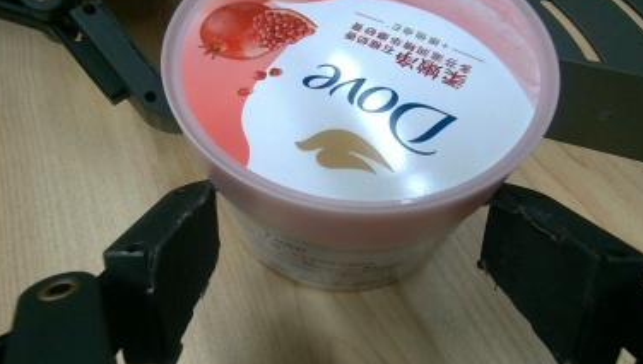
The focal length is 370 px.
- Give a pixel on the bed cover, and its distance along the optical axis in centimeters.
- The camera can't see the bed cover from here.
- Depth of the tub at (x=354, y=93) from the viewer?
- 7.4 cm
